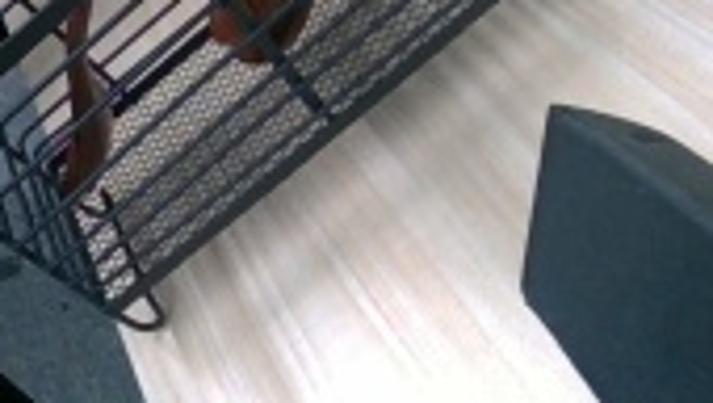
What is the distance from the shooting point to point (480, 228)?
286mm

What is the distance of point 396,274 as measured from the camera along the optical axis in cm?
29.2

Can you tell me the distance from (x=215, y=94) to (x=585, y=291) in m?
0.28

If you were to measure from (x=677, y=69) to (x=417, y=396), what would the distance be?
11.9 centimetres

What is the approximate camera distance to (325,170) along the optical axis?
322mm

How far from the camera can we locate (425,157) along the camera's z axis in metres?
0.31

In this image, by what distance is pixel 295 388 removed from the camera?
0.29 metres

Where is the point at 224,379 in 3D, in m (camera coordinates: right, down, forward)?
(-0.044, 0.057, 0.301)

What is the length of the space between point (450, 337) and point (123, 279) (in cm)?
12.5

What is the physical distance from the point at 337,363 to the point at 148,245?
0.09 metres

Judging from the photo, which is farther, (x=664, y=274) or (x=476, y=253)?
(x=476, y=253)

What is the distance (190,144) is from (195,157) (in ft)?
0.09

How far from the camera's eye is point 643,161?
3.56 inches

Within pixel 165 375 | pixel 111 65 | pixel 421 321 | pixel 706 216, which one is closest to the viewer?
pixel 706 216

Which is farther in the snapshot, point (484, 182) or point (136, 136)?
point (136, 136)

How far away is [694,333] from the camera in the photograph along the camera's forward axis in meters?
0.08

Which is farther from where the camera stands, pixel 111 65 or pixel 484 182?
pixel 111 65

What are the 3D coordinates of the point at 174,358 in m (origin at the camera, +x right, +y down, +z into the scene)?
(-0.063, 0.054, 0.315)

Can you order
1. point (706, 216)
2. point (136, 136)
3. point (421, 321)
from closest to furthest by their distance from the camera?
point (706, 216), point (421, 321), point (136, 136)

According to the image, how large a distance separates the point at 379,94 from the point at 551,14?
67mm

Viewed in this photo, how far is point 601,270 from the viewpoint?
0.10m

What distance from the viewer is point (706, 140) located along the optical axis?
270mm

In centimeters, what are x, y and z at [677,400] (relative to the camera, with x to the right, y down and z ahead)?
(2.6, 1.6, 8.7)
